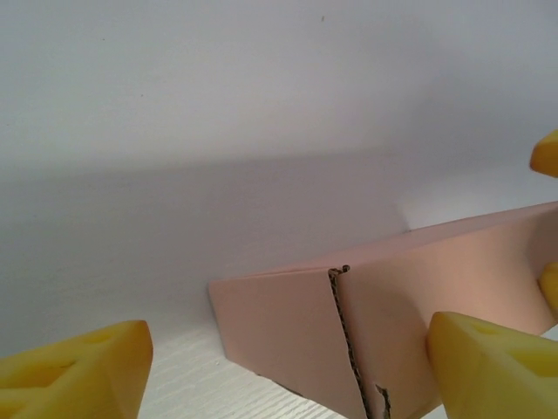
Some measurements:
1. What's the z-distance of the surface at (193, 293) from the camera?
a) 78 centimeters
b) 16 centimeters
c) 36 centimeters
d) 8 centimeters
b)
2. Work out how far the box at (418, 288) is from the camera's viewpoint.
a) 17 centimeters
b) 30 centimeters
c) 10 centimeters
c)
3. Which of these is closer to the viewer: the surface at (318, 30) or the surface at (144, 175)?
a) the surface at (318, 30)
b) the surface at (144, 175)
b)
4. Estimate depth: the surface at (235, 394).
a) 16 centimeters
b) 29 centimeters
a)
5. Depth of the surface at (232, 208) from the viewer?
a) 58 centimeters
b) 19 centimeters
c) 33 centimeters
b)
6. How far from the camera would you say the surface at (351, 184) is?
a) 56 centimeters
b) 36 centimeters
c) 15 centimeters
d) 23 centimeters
d)
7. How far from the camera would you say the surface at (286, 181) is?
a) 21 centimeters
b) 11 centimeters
a)
